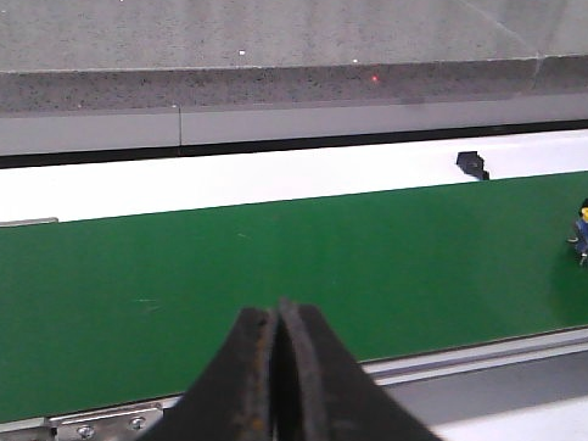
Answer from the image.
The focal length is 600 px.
Question: What's the range from the camera to point (365,283)? (in cm) Tell me briefly.
Answer: Maybe 38.1cm.

Question: At what distance from the camera does point (21,317) appear? (in cm) Answer in a sentence.
Answer: It's 33.3cm away.

Question: Which is the far one, point (124,118) or the belt at (186,283)? Tell me briefly.
Answer: Point (124,118), by depth.

